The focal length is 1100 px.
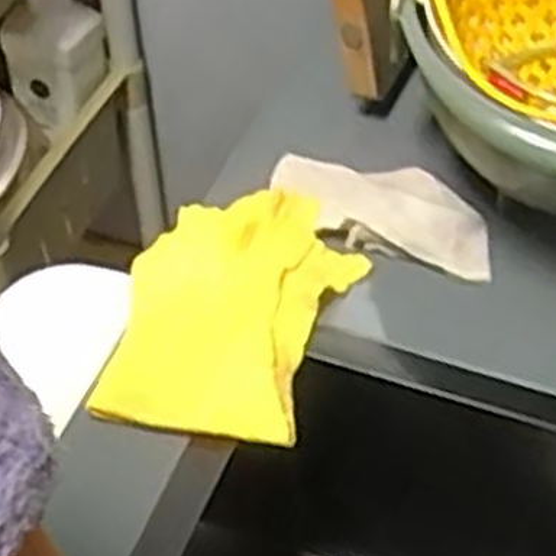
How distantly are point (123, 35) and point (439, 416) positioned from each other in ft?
2.22

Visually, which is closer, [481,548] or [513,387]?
[513,387]

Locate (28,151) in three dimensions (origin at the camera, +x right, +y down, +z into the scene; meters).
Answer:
(-0.268, -0.135, 1.242)

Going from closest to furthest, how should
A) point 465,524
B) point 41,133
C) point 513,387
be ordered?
point 513,387 < point 465,524 < point 41,133

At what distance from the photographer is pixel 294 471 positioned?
0.76 meters

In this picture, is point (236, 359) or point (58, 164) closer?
point (236, 359)

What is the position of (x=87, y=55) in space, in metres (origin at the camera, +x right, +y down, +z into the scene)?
(-0.196, -0.229, 1.199)

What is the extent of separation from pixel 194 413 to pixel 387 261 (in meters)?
0.16

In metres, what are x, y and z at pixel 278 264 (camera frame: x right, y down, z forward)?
(0.001, -0.008, 0.662)

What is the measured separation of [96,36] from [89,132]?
0.12 metres

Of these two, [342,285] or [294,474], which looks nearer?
[342,285]

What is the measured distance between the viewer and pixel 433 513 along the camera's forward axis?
72.8 centimetres

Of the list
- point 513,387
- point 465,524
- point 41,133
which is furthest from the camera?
point 41,133

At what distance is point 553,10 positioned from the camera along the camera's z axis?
0.73 m

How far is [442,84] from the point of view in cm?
60.3

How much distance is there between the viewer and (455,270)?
668 millimetres

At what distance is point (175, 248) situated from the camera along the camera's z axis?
2.219 feet

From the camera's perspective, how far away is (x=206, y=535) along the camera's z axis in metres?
0.78

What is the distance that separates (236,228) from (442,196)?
0.13m

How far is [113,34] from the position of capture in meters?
1.22

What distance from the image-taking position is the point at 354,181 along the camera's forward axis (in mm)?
695

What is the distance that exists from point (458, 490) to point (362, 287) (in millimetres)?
159
